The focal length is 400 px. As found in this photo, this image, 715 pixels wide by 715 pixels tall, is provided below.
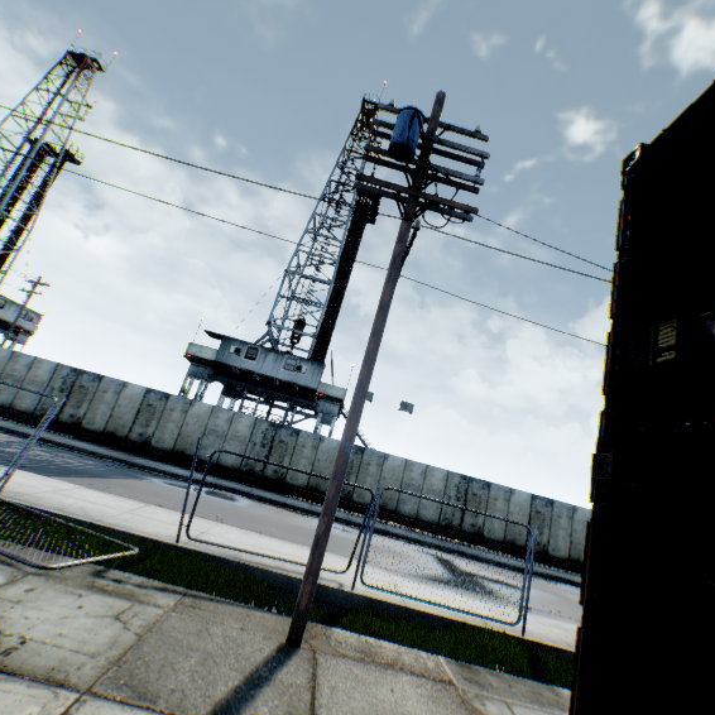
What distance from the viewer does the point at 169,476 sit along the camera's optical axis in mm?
18584

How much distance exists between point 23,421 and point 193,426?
850 cm

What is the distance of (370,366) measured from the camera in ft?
21.5

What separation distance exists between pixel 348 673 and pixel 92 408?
2178 centimetres

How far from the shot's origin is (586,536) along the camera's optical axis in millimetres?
3027

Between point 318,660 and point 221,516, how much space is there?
9.01 metres

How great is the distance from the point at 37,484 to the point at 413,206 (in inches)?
437

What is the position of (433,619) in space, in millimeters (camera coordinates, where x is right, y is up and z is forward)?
(1601, -5436, 8598)

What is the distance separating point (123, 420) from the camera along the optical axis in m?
22.0

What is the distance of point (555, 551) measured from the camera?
870 inches

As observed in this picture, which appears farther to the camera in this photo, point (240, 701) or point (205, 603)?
point (205, 603)

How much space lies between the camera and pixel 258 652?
5.20m

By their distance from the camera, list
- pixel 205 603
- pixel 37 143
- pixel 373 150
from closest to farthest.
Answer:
pixel 205 603
pixel 373 150
pixel 37 143

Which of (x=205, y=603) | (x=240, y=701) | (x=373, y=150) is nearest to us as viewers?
(x=240, y=701)

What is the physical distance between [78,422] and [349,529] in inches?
605

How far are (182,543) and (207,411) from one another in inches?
568

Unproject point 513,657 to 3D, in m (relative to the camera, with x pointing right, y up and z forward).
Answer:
(2.78, -5.31, 7.32)

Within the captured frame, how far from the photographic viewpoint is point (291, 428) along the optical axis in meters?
22.5

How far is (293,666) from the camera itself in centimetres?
510

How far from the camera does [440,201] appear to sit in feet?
23.9

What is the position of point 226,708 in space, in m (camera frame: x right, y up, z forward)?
(-1.24, -3.34, 4.04)

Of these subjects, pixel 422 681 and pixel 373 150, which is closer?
pixel 422 681

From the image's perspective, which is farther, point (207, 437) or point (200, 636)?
point (207, 437)
